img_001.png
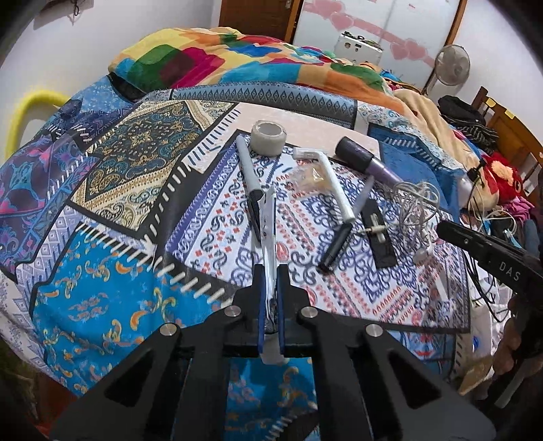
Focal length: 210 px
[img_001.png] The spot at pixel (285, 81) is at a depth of 0.32 m.
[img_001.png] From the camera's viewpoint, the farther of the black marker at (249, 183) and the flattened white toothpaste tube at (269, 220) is the black marker.
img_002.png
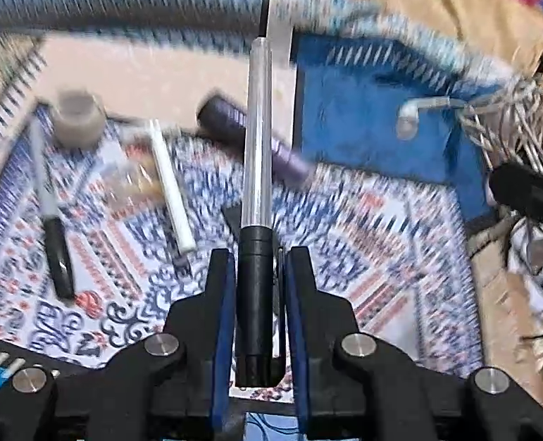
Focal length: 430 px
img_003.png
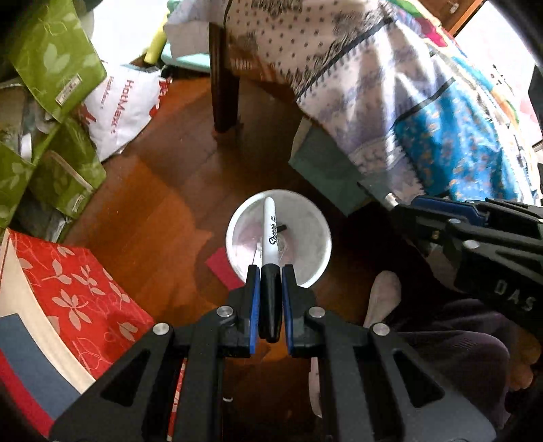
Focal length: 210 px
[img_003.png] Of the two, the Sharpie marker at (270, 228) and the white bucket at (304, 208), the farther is the white bucket.
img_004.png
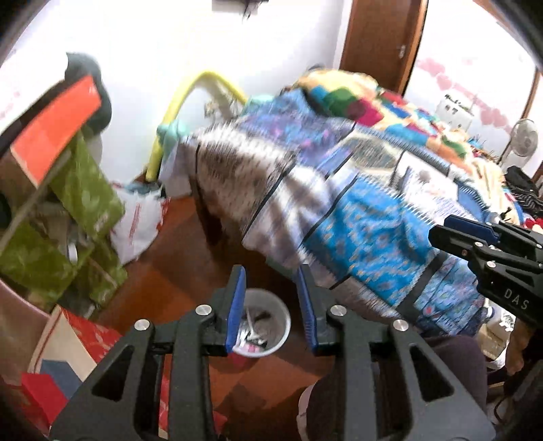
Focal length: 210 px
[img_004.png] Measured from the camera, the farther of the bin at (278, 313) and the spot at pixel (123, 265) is the spot at pixel (123, 265).
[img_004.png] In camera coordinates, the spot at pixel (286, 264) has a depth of 0.43 m.
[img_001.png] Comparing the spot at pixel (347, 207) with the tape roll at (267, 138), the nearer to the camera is the spot at pixel (347, 207).
